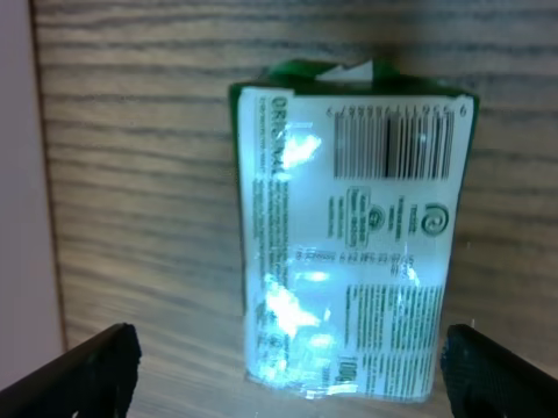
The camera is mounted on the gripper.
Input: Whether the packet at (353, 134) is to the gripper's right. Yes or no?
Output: Yes.
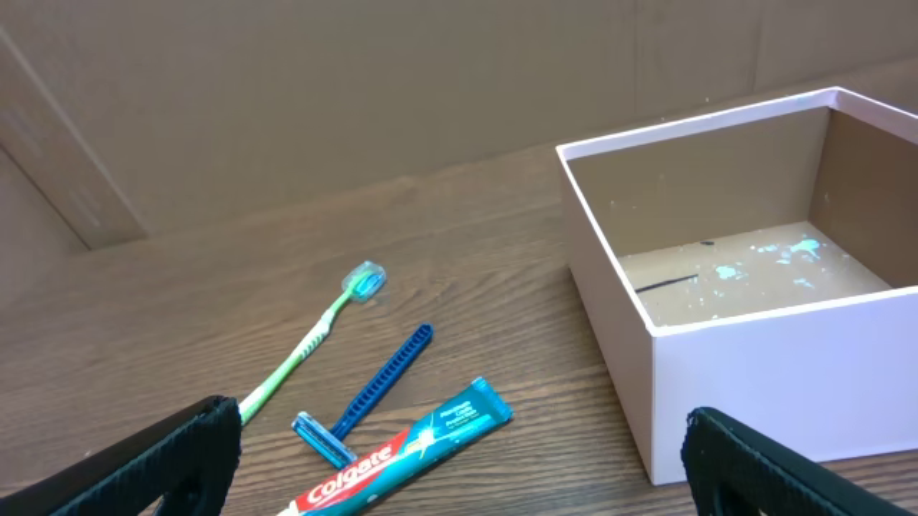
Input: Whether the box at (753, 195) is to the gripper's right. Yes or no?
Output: Yes.
